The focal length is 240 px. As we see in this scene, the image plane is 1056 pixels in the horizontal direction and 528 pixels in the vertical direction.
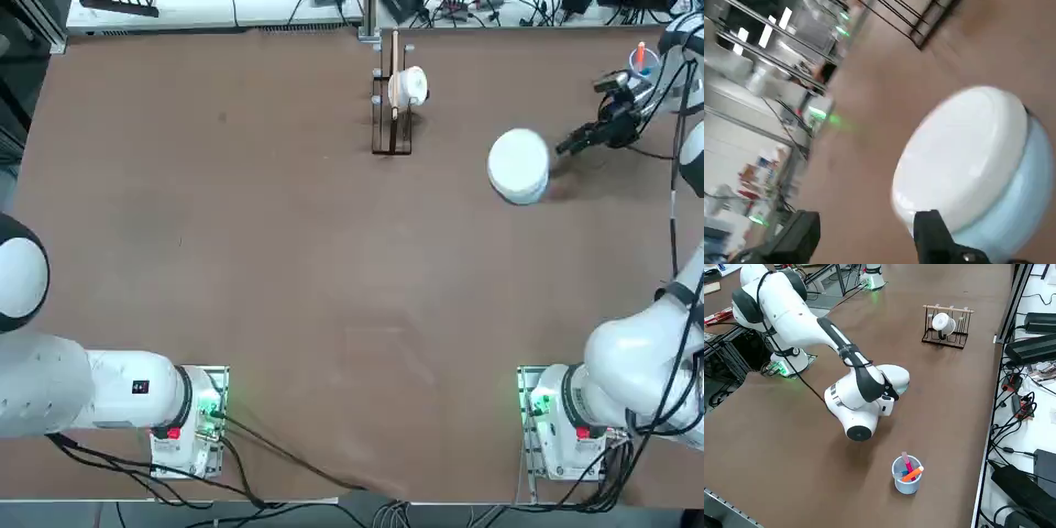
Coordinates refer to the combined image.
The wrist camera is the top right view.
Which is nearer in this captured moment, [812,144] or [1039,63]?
[1039,63]

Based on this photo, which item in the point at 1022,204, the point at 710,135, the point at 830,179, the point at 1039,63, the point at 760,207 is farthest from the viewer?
the point at 710,135

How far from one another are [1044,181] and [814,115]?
45.54 inches

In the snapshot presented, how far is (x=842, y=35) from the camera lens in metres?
2.796

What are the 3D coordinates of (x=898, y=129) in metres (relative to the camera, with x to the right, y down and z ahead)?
(0.037, -0.003, 0.455)

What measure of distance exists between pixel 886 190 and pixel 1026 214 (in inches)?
9.62

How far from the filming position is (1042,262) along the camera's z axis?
0.161m

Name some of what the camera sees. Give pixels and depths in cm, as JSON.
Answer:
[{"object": "blue IKEA plate", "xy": [1023, 198], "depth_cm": 17.0}]

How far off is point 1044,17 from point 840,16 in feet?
12.164

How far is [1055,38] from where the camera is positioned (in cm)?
23.6

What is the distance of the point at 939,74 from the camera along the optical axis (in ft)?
1.348

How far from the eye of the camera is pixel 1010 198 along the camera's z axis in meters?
0.172

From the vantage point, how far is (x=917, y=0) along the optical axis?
73.5cm

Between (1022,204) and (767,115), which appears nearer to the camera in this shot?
(1022,204)

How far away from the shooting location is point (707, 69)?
544.4cm

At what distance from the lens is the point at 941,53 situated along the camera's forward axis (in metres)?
0.440

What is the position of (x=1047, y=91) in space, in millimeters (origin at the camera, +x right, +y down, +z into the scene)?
(154, -37, 217)

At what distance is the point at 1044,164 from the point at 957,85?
0.640 feet
